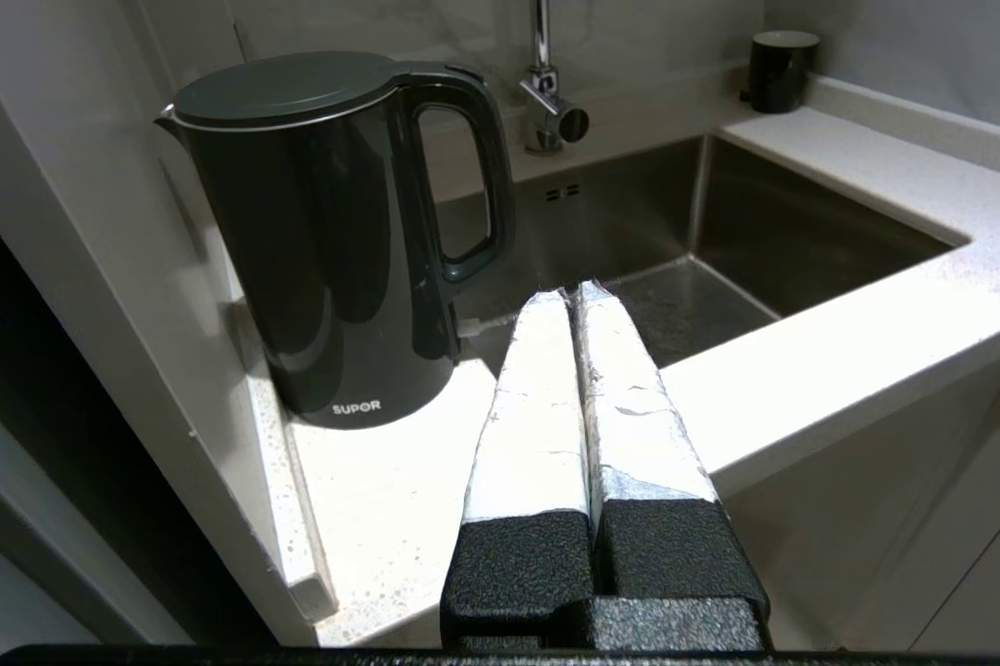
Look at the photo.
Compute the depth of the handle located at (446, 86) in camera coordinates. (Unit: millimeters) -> 342
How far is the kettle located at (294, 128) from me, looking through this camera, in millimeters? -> 298
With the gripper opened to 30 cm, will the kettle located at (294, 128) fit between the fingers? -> yep
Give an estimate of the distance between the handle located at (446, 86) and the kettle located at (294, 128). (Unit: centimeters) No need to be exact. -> 9
